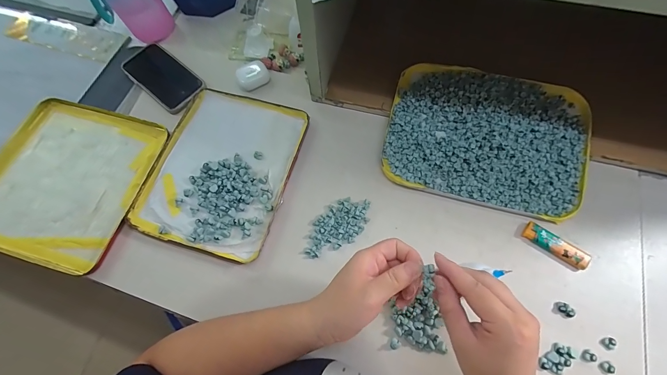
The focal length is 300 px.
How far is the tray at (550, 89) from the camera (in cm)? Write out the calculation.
Opposite edges: (388, 113), (589, 162)
Physical span across the view ≈ 29.8 cm
Span in the image = √((589 - 388)² + (162 - 113)²) = 207 px
Depth = focal length · physical span / span in the image = 300 · 29.8 / 207 = 43.2 cm
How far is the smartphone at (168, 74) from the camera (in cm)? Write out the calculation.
Opposite edges: (135, 53), (190, 100)
Physical span across the view ≈ 12.3 cm
Span in the image = √((190 - 135)² + (100 - 53)²) = 72 px
Depth = focal length · physical span / span in the image = 300 · 12.3 / 72 = 51.2 cm
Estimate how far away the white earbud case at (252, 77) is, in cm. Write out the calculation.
Opposite edges: (237, 84), (268, 69)
Physical span across the view ≈ 5.7 cm
Span in the image = √((268 - 237)² + (84 - 69)²) = 34 px
Depth = focal length · physical span / span in the image = 300 · 5.7 / 34 = 50.3 cm
